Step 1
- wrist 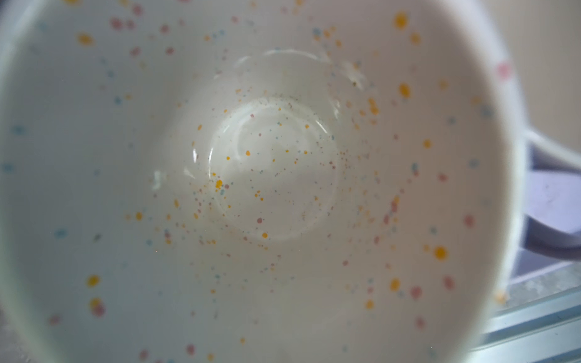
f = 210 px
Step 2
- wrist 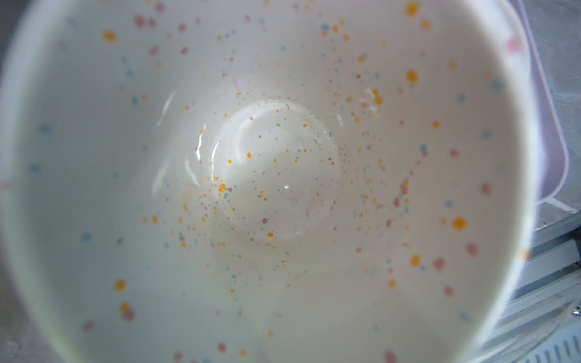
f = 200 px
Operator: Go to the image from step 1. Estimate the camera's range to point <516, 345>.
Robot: 5.8 in
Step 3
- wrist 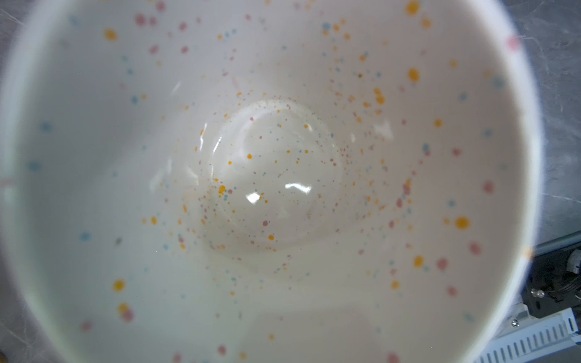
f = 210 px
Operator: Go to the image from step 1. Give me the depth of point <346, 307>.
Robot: 2.7 in
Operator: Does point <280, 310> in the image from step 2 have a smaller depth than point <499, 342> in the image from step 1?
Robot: yes
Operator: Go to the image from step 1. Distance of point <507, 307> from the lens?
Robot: 5.7 in
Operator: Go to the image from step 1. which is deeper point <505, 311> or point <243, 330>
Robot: point <505, 311>
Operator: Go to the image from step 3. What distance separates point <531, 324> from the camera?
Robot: 11.8 in
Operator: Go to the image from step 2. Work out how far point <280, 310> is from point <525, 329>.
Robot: 11.0 in
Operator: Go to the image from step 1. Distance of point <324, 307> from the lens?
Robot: 2.8 in
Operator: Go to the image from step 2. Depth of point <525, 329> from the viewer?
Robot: 7.8 in
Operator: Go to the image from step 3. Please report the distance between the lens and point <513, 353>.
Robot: 11.6 in
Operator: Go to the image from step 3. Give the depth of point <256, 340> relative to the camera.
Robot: 2.9 in
